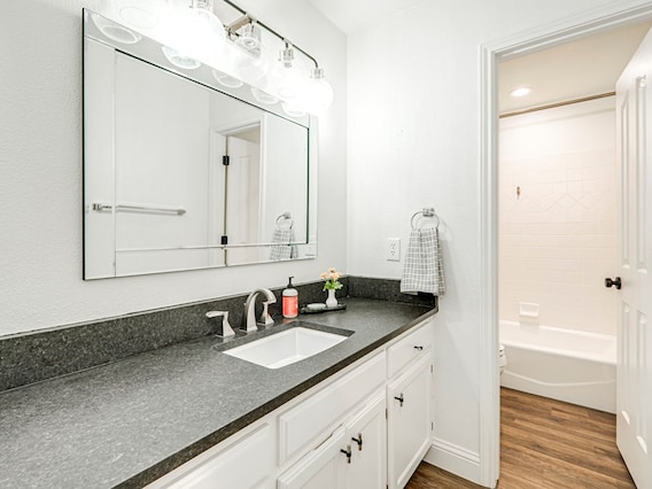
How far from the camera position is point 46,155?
93 centimetres

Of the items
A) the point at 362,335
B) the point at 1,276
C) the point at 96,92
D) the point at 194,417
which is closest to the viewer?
the point at 194,417

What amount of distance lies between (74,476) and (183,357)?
1.77 feet

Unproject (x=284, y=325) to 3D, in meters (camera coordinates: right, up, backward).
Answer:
(-0.18, -0.35, -1.47)

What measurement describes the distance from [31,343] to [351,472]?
1.01m

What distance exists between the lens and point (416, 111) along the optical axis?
6.18 feet

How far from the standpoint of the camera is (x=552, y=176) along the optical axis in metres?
3.12

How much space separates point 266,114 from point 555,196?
9.20 feet

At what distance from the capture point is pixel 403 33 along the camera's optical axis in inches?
75.7

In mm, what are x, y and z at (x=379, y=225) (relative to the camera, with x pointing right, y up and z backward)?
(318, 112, -2037)

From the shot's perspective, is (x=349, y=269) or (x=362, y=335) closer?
(x=362, y=335)

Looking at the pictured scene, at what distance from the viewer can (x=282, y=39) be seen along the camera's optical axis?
4.95 ft

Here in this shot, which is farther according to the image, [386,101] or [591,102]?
[591,102]

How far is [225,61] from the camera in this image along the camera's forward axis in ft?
4.57

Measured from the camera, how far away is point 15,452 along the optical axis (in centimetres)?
61

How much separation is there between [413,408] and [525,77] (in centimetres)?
252

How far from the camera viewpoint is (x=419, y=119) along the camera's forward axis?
187 centimetres

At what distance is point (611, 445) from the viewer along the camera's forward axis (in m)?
1.96

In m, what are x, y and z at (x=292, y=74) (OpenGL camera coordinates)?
(-0.16, 0.83, -1.67)

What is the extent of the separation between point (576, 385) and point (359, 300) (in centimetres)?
179

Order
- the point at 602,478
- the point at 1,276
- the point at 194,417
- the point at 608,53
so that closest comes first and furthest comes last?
1. the point at 194,417
2. the point at 1,276
3. the point at 602,478
4. the point at 608,53

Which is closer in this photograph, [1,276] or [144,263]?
[1,276]

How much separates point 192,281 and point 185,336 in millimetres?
201
